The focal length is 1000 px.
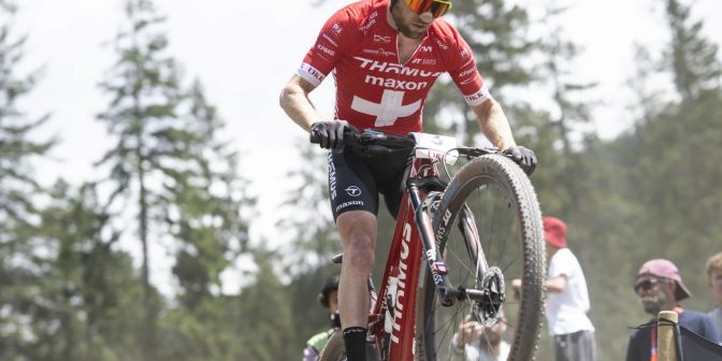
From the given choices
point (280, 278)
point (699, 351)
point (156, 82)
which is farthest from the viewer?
point (280, 278)

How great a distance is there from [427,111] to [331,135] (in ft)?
86.4

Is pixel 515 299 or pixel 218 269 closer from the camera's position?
pixel 515 299

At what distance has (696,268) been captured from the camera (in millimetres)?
49436

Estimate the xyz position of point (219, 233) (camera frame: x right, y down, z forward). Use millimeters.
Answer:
(-6880, 2590, 48416)

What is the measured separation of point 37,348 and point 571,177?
79.0 feet

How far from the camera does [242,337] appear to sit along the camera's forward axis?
46243 millimetres

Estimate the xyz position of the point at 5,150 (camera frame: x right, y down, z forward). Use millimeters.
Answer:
(-14706, -1224, 41026)

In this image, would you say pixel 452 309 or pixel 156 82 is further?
pixel 156 82

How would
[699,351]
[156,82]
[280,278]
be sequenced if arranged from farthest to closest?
[280,278] > [156,82] > [699,351]

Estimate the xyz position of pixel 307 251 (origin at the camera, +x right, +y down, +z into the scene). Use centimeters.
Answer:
(-256, 343, 4783)

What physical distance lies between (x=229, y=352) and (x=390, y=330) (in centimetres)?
4071

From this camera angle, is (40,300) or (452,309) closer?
(452,309)

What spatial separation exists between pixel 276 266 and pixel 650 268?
142 feet

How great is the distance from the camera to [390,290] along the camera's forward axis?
5252 mm

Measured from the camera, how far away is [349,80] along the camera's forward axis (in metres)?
5.47

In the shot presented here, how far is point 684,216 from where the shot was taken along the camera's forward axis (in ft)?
170

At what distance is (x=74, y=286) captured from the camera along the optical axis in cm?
4238

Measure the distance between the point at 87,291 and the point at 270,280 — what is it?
9.84m

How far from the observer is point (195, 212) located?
4191 cm

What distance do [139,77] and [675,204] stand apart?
1132 inches

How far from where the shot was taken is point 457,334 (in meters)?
5.03

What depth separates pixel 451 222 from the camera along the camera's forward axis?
4.81m
